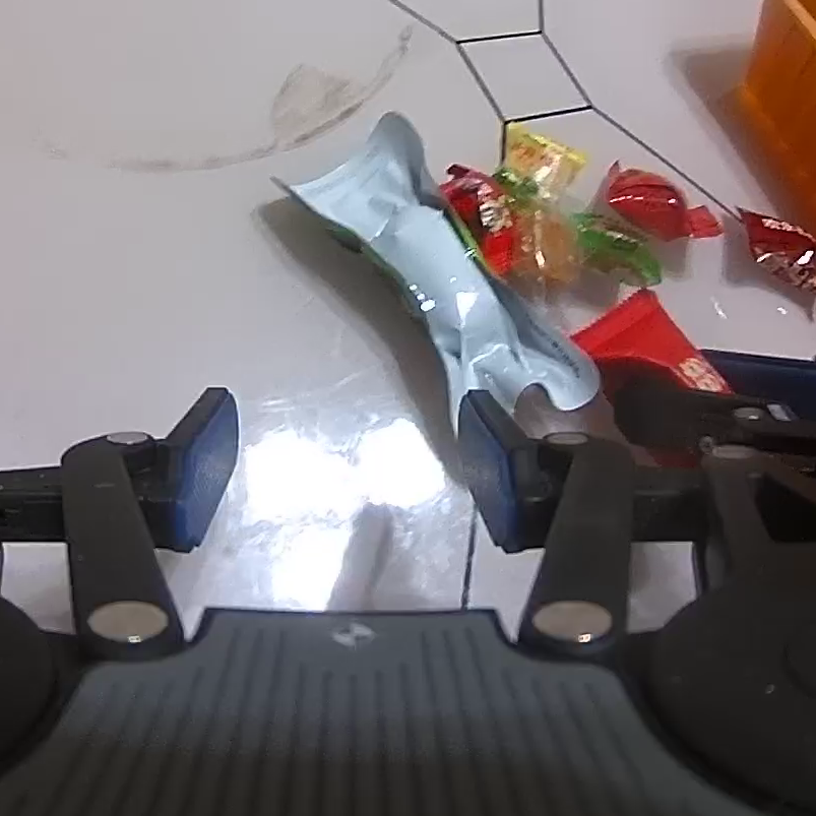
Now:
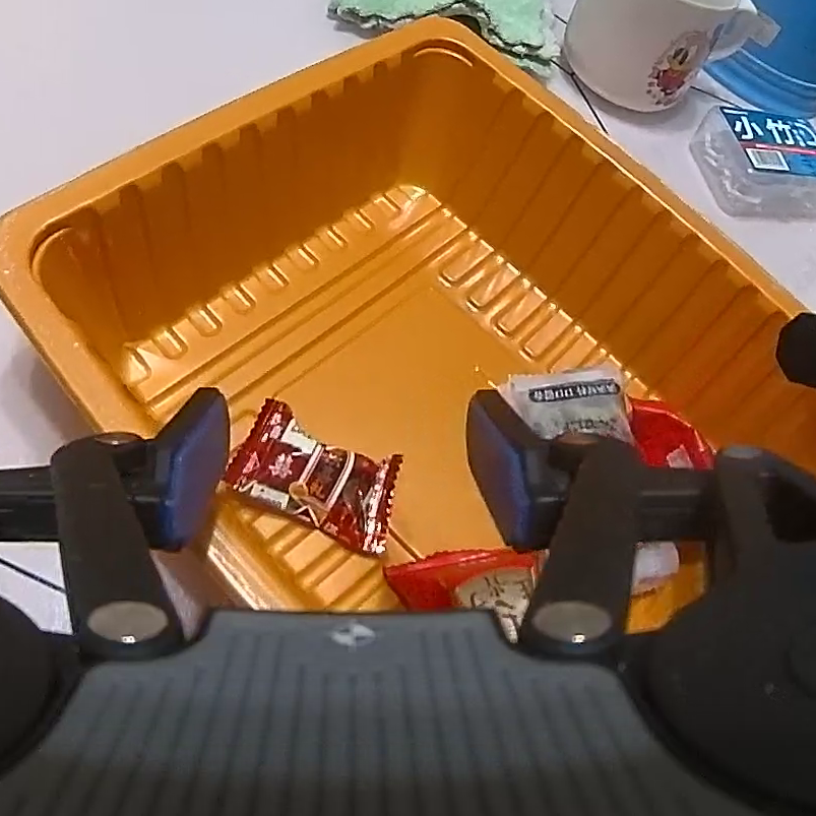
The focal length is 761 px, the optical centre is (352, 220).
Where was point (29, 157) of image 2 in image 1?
out of view
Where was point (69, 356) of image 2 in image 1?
[809, 24]
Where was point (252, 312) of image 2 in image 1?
hidden
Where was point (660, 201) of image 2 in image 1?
out of view
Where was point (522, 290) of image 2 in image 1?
out of view
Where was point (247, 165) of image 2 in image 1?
out of view
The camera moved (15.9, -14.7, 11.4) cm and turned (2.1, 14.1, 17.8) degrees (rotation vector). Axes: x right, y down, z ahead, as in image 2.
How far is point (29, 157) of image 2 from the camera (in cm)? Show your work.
Match in image 1: out of view, so can't triangulate
Depth by eye ≈ 31.1 cm
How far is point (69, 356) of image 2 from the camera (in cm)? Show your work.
Match in image 1: (809, 24)
Lens distortion: too large to triangulate
Depth by eye ≈ 18.5 cm
